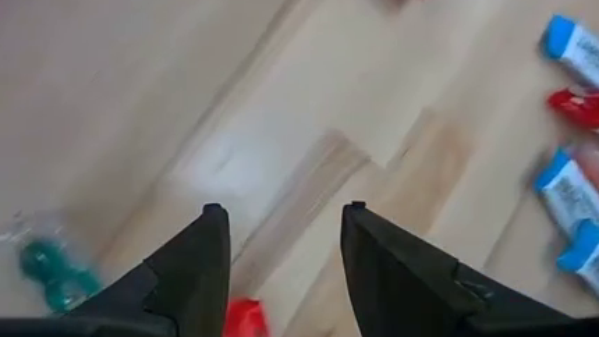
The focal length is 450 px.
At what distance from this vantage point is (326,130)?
25.3cm

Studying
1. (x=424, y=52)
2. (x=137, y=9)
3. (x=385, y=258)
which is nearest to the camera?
(x=385, y=258)

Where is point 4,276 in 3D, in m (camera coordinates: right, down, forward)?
(-0.133, 0.049, 0.192)

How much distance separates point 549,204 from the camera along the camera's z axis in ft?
0.992

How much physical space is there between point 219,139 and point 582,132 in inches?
9.67

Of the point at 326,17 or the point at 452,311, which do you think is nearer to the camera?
the point at 452,311

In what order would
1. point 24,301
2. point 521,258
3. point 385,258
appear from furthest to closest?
point 521,258 → point 24,301 → point 385,258

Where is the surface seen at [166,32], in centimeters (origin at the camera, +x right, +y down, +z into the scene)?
(-6.8, -7.0, 22.2)

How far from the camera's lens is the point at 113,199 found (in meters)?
0.210

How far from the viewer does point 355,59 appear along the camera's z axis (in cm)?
26.2

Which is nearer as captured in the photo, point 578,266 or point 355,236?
point 355,236

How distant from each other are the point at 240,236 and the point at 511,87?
20.0 centimetres

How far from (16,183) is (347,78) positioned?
180 mm

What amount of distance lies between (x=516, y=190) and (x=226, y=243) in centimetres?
25.7

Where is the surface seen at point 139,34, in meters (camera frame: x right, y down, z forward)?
(-0.081, -0.068, 0.217)

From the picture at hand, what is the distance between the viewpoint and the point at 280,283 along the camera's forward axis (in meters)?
0.241

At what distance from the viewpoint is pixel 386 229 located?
95 millimetres

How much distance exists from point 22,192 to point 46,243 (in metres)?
0.026

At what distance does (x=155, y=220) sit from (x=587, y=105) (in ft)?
0.913

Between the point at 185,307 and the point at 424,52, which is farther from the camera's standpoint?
the point at 424,52

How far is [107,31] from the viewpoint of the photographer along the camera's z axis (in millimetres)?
211

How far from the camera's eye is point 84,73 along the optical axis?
20.7cm

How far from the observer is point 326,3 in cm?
25.6
